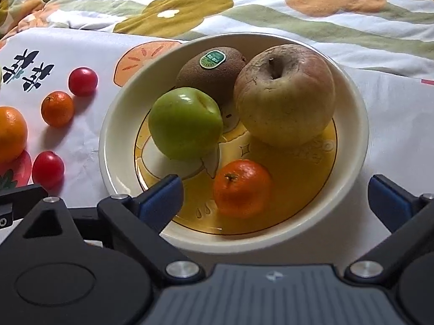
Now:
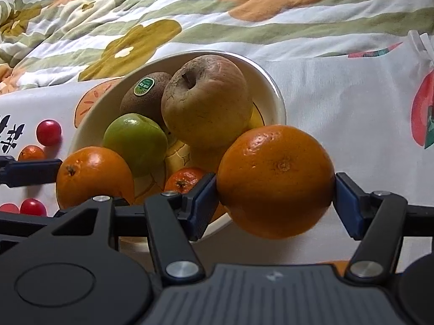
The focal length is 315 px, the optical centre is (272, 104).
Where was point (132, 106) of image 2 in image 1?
[194, 78]
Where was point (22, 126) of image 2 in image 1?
[51, 66]
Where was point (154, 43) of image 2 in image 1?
[202, 12]
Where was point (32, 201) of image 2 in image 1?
[51, 154]
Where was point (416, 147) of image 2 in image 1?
out of view
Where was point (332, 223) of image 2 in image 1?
hidden
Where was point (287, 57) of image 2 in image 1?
[338, 61]
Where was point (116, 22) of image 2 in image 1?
out of view
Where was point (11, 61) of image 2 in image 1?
out of view
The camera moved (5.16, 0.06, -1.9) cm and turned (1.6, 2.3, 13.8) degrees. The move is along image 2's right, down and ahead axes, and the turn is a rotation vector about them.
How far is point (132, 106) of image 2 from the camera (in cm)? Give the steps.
In image 1: (194, 78)
Lens distortion: too large to triangulate
Depth by eye ~ 26.2 cm
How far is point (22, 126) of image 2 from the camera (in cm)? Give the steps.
In image 1: (51, 66)
Lens distortion: too large to triangulate
Depth by eye ~ 34.0 cm
